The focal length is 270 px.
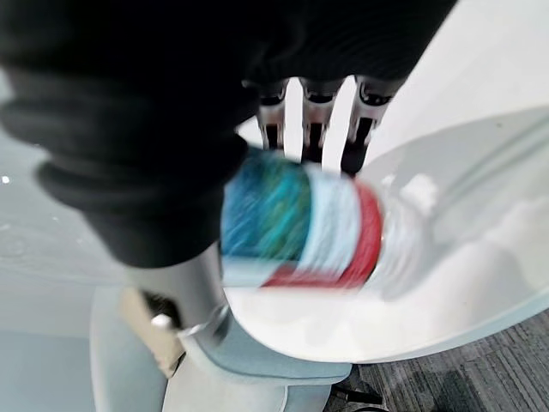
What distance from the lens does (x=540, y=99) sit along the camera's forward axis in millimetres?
135

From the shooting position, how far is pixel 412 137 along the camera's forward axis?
19.9cm

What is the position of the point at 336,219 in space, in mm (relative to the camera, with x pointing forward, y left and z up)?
(111, -31, 0)

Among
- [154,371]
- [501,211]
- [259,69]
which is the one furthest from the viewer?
[154,371]

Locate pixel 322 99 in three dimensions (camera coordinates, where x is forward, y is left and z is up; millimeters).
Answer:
(110, -25, 49)

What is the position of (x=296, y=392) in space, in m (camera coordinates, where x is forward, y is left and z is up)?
(0.523, -0.065, -0.339)

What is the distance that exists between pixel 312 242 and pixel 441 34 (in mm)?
213

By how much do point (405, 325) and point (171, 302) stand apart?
0.133 metres

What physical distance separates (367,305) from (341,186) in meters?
0.097

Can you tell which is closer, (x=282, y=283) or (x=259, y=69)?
(x=259, y=69)

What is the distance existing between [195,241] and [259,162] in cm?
4.9

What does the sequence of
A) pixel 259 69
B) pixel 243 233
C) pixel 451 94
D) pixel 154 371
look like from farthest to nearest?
1. pixel 154 371
2. pixel 451 94
3. pixel 243 233
4. pixel 259 69

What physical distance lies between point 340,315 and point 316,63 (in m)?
0.168

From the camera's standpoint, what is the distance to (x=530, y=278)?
0.114 metres

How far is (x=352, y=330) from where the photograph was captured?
17.9 cm

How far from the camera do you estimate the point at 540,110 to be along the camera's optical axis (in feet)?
0.438

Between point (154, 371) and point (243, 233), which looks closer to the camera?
point (243, 233)

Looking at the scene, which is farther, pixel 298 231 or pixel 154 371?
pixel 154 371

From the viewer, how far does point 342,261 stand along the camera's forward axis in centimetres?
11.1

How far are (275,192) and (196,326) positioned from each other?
0.056 metres

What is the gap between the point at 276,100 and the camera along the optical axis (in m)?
0.113

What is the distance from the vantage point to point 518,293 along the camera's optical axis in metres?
0.116

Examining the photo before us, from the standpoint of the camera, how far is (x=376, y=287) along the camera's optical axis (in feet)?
0.553
